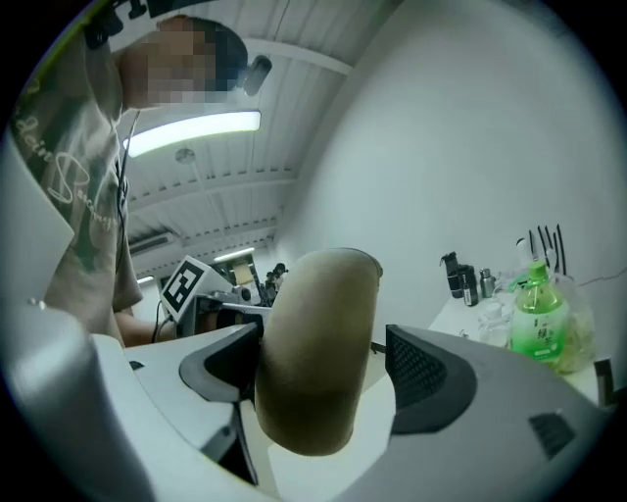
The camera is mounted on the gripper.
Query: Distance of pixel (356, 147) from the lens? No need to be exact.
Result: 4 ft.
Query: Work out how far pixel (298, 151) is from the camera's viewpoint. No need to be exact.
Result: 6 ft.
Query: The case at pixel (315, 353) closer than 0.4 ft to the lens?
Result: Yes.
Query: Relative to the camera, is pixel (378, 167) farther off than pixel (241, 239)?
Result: No.
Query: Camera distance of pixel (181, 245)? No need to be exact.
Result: 9 ft.
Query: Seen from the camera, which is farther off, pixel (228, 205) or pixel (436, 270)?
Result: Pixel (228, 205).
